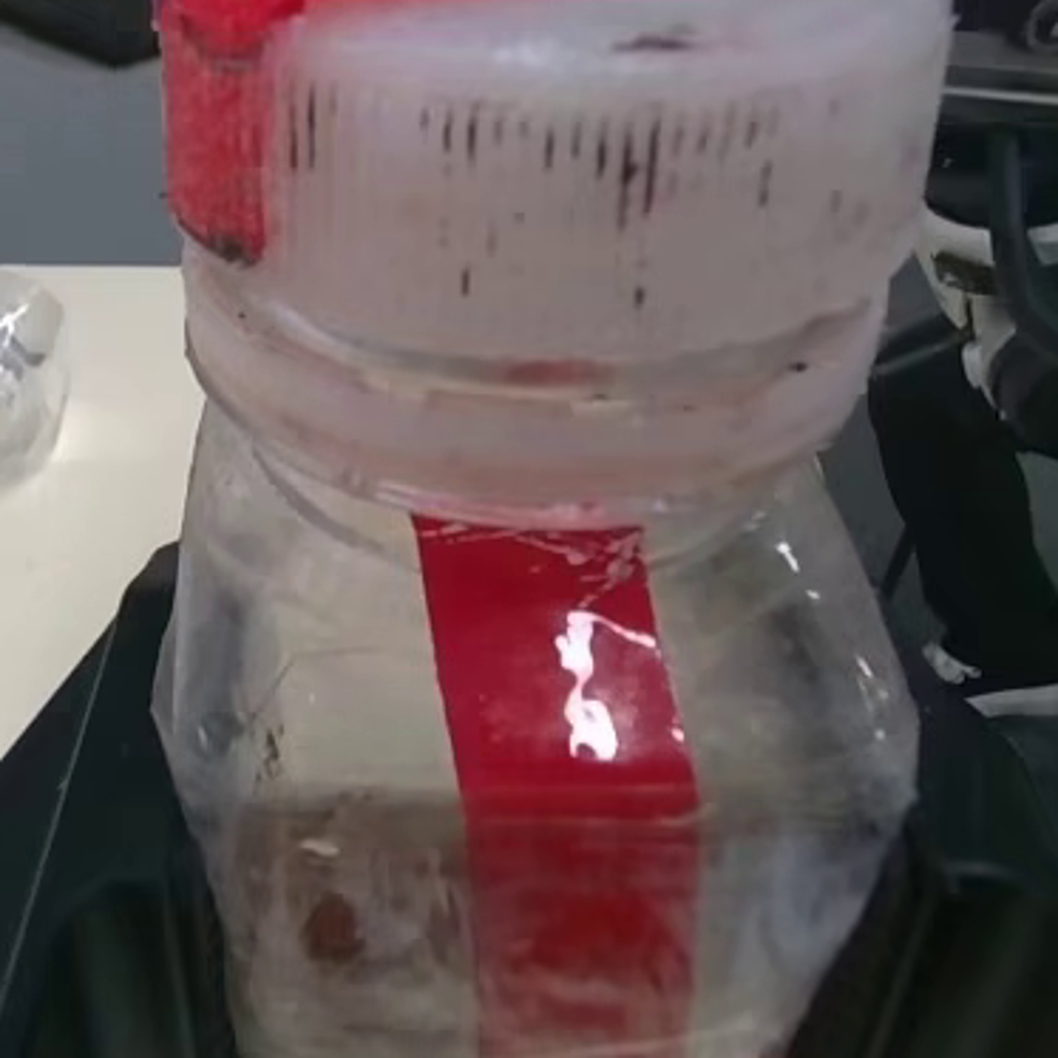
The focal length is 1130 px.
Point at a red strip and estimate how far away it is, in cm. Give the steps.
Location: (563, 710)
Opposite edges: (466, 829), (697, 801)
Size in the image = √((697 − 466)² + (829 − 801)²) = 233 px
Actual size ≈ 1.2 cm
Distance = focal length × actual size ÷ size in the image = 1130 × 1.2 ÷ 233 = 5.8 cm
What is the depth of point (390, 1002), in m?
0.063
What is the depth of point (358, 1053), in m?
0.065
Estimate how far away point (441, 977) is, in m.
0.062
